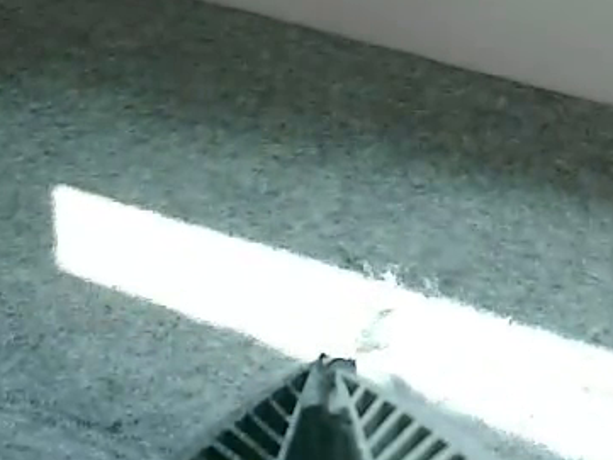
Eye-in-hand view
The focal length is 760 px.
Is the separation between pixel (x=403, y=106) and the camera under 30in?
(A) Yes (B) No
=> A
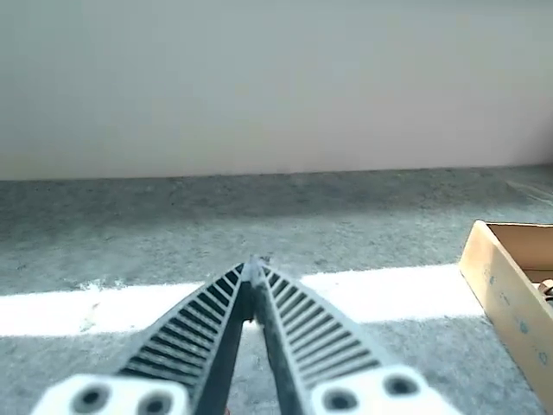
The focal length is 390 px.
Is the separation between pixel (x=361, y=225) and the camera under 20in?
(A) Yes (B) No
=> A
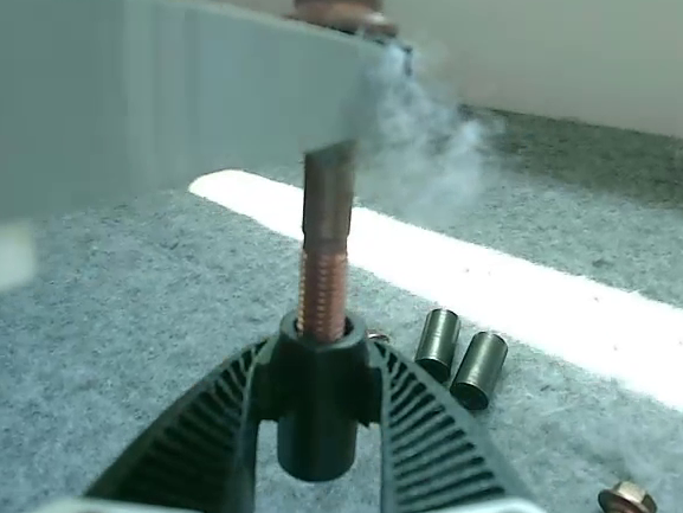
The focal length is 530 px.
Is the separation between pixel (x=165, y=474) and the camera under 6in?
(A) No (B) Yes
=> B
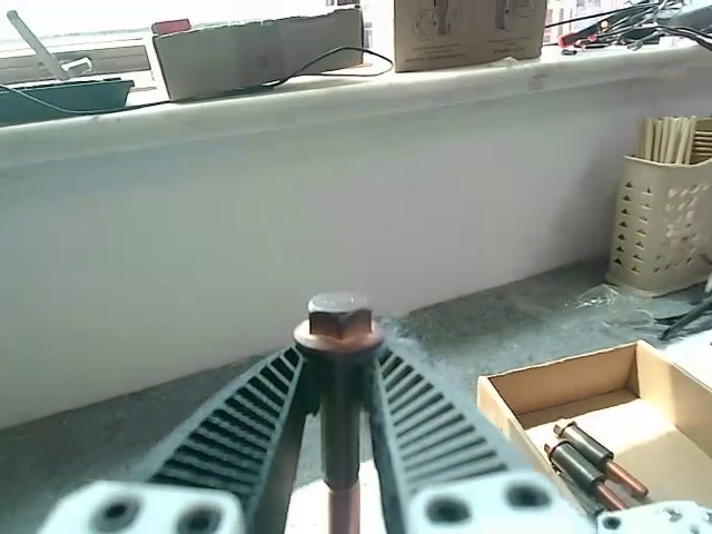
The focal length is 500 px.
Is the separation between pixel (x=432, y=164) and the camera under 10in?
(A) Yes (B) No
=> B
